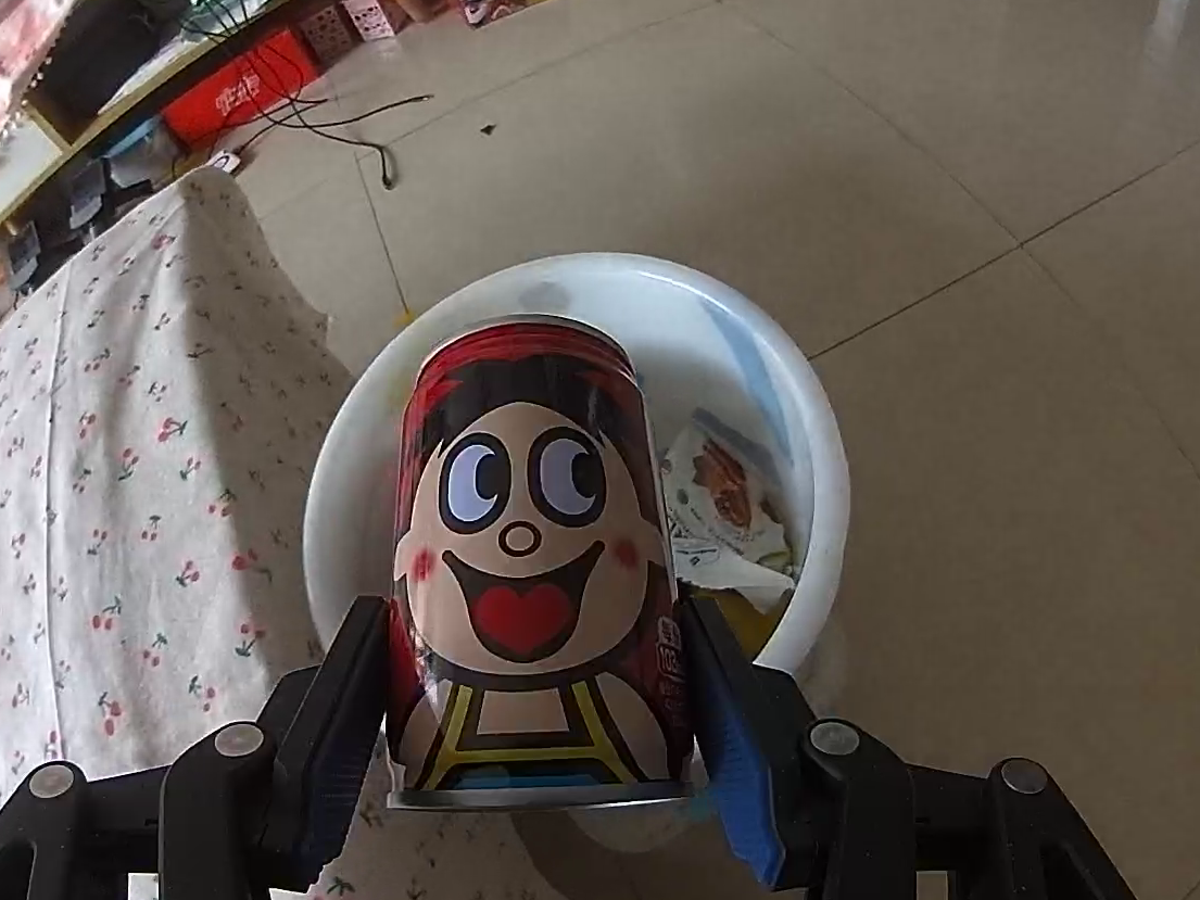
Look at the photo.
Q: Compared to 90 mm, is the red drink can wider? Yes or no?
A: No.
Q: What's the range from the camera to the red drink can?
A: 88 mm.
